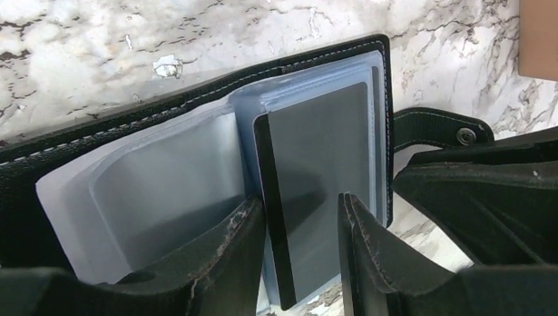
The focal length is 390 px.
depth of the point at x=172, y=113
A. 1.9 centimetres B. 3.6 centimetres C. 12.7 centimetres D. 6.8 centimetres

C

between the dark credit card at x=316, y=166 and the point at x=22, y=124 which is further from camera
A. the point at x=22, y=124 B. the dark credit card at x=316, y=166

B

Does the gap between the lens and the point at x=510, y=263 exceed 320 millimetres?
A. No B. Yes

A

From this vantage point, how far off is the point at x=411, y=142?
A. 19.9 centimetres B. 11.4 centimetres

A

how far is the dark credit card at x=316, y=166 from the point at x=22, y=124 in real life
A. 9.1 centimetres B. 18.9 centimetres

A

